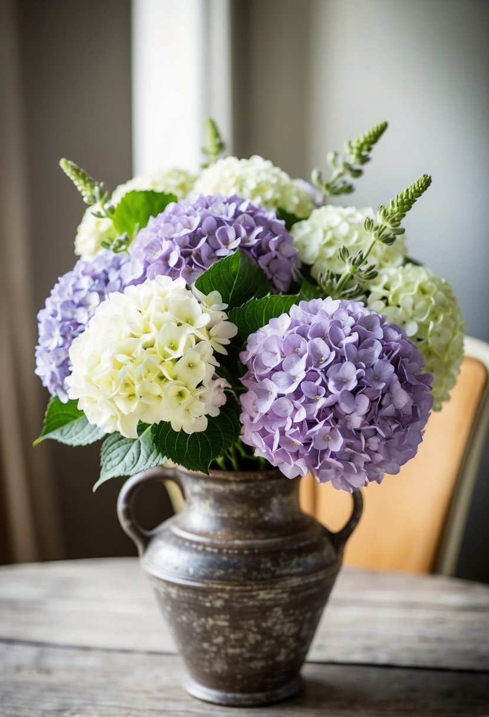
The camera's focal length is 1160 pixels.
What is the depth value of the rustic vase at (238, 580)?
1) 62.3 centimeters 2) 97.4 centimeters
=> 2)
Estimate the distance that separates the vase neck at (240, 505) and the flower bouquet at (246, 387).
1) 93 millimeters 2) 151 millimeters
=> 2)
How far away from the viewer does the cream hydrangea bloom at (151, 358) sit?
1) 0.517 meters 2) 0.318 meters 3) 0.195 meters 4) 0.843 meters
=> 4)
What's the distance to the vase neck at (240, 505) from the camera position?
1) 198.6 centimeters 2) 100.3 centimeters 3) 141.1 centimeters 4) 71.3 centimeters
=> 2)
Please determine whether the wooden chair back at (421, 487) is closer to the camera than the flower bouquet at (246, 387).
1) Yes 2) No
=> 2)
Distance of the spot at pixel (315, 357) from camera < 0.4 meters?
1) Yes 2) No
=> 2)
